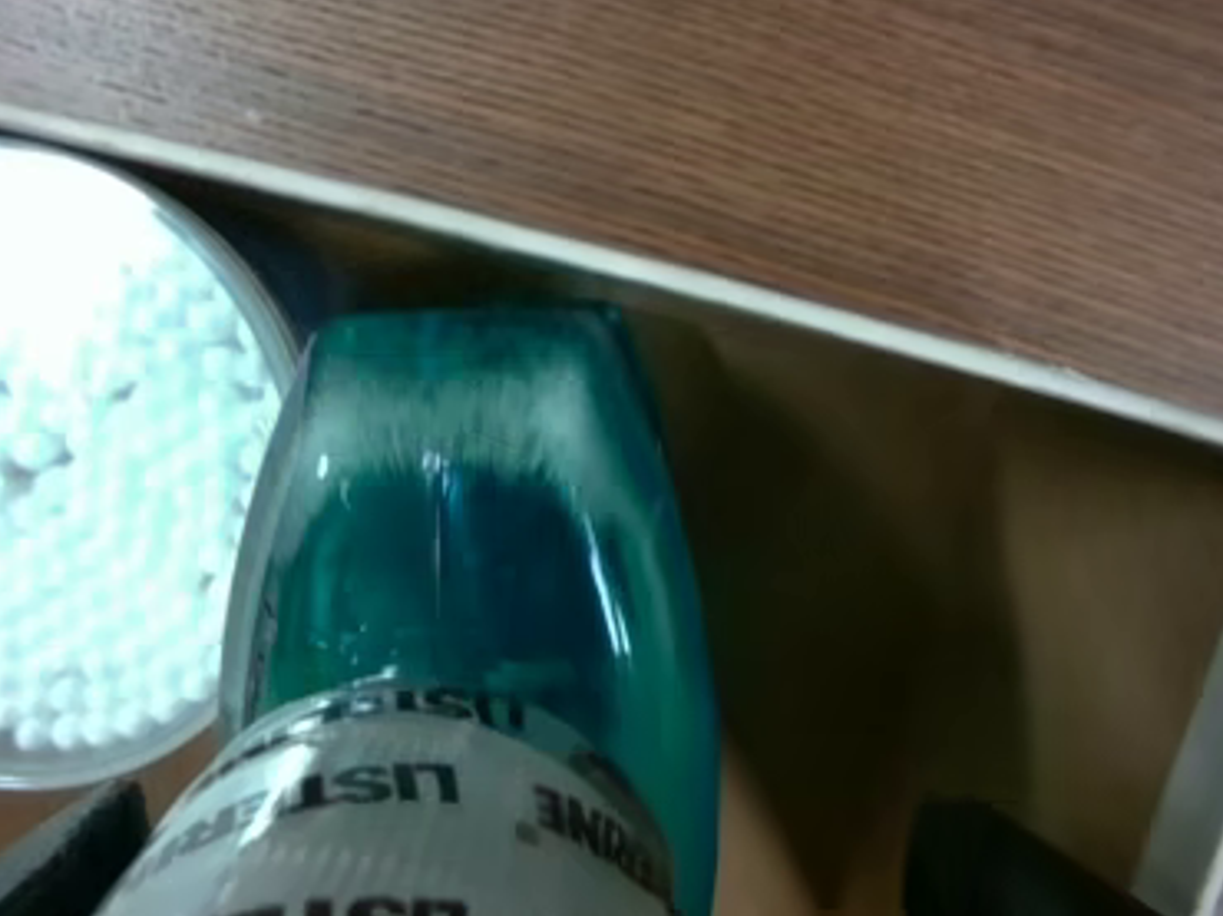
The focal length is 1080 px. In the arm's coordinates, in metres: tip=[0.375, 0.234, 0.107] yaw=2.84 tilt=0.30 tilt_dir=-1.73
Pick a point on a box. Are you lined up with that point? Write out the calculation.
Box: at (1019, 560)
Where the gripper would land: (588, 546)
Error right in the picture ≈ 0.083 m
Error up in the picture ≈ -0.001 m
Picture right, in the arm's axes = (cos(yaw), sin(yaw)) = (cos(2.84), sin(2.84)) = (-0.955, 0.297)
Picture up, in the arm's axes = (-sin(yaw), cos(yaw)) = (-0.297, -0.955)
Move = error right × picture right + error up × picture up = 0.083 × (-0.955, 0.297) + (-0.001) × (-0.297, -0.955) = (-0.079, 0.026) m
Target = tip + move = (0.375, 0.234) + (-0.079, 0.026) = (0.296, 0.260) m
Distance to move = √((-0.079)² + 0.026²) = 0.083 m
Lined up (within 0.02 m)? 0.083 ≥ 0.02, so no
